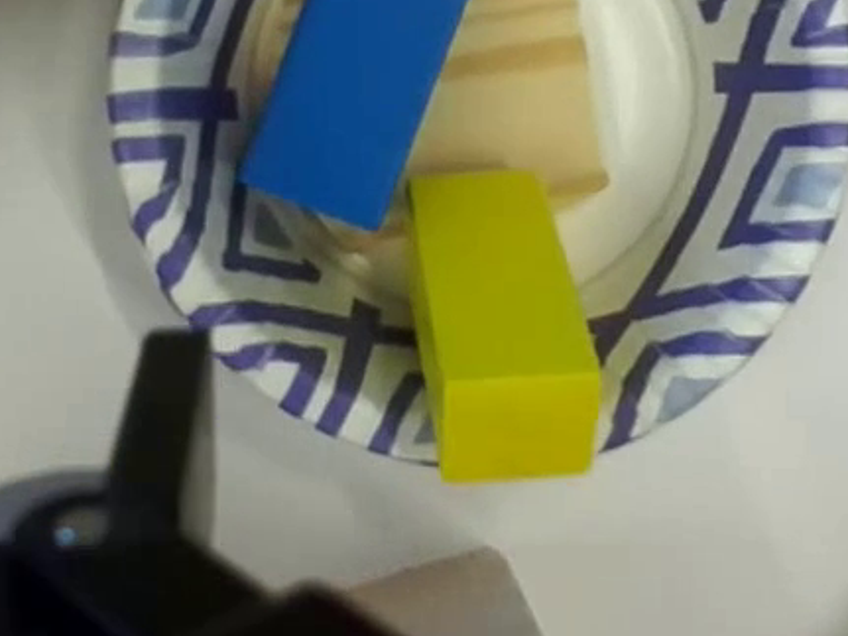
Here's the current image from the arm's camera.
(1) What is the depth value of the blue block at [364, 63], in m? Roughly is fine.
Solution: Estimated at 0.28 m.
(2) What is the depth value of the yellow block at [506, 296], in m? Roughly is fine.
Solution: Estimated at 0.28 m.
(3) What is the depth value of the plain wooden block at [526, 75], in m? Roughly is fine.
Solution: Estimated at 0.31 m.
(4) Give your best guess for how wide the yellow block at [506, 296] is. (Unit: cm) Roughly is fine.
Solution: Probably around 3 cm.
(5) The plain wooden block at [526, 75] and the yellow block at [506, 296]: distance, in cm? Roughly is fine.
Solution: It's about 6 cm.
